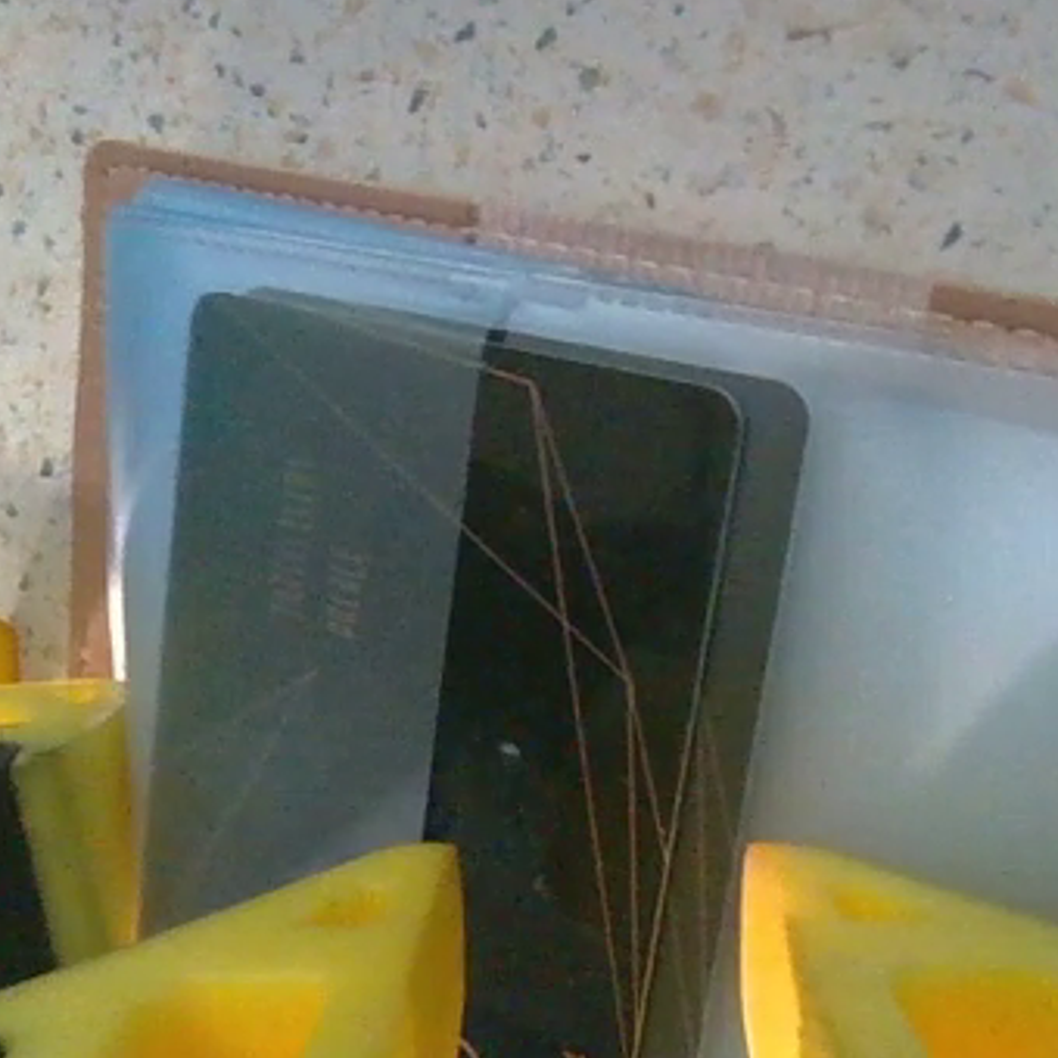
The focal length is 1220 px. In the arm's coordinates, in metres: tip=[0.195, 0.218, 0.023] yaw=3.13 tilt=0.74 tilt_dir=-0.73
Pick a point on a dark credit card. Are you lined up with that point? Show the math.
Dark credit card: pixel (627, 630)
Where the gripper would land if it went straight down: (656, 877)
Error right in the picture ≈ -0.002 m
Error up in the picture ≈ 0.020 m
Picture right, in the arm's axes = (cos(yaw), sin(yaw)) = (cos(3.13), sin(3.13)) = (-1.000, 0.012)
Picture up, in the arm's axes = (-sin(yaw), cos(yaw)) = (-0.012, -1.000)
Move = error right * picture right + error up * picture up = -0.002 * (-1.000, 0.012) + 0.020 * (-0.012, -1.000) = (0.002, -0.020) m
New position = tip + move = (0.195, 0.218) + (0.002, -0.020) = (0.197, 0.198) m
Length of the move = sqrt(0.002^2 + (-0.020)^2) = 0.02010 m
Lined up (within 0.02 m)? 0.02010 >= 0.02, so no
